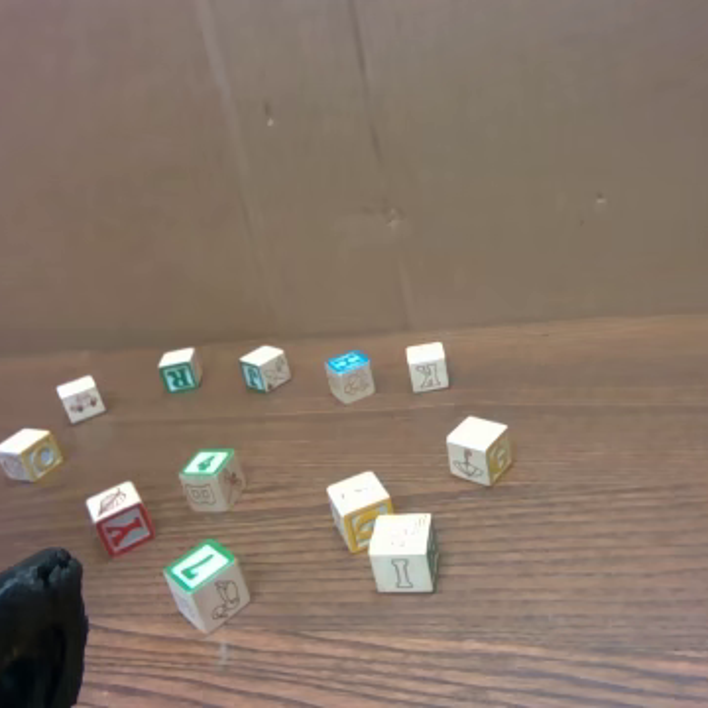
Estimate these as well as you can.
Planning a pinch grasp: is the whitish cube @ (482, 455) narrower than the 0.02m finger gap? Write 1 for yes and 0 for no.
0
